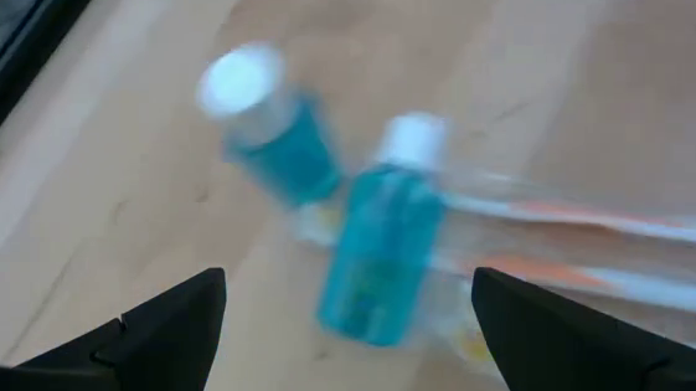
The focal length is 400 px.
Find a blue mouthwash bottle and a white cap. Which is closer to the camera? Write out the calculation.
Blue mouthwash bottle: at (395, 207), depth ~ 15.0 cm
White cap: at (246, 101), depth ~ 11.0 cm
Depths: 11.0 < 15.0
Closer: white cap
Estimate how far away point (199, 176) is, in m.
0.210
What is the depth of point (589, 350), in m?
0.067
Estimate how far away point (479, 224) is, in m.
0.169
